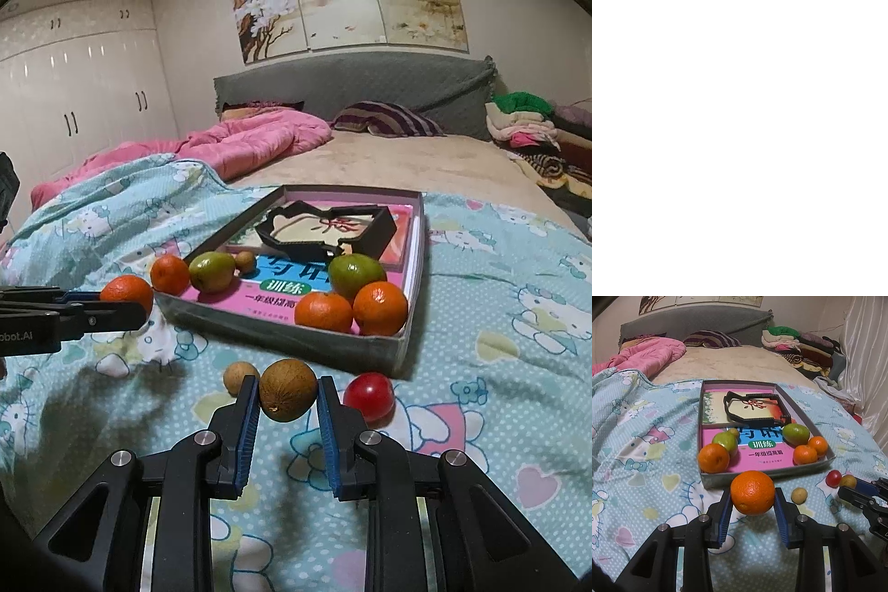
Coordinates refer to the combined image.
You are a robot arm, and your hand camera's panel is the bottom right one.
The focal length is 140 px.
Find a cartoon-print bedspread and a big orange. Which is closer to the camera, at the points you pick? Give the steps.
Cartoon-print bedspread: pixel (641, 455), depth: about 17.4 cm
Big orange: pixel (752, 492), depth: about 10.3 cm
Comparison: 10.3 < 17.4
Closer to the camera: big orange
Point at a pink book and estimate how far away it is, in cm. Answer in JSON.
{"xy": [762, 455], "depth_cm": 23.1}
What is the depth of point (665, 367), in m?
0.504
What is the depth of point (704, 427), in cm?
24.4
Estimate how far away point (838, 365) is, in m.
1.267
